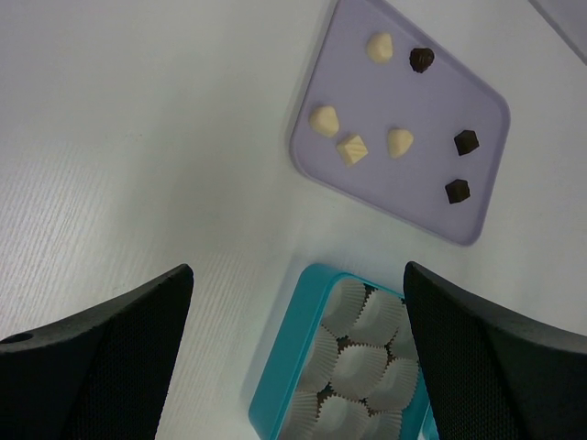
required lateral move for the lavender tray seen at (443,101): right
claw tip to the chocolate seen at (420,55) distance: 0.377 meters
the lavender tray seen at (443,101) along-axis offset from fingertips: 0.331 meters
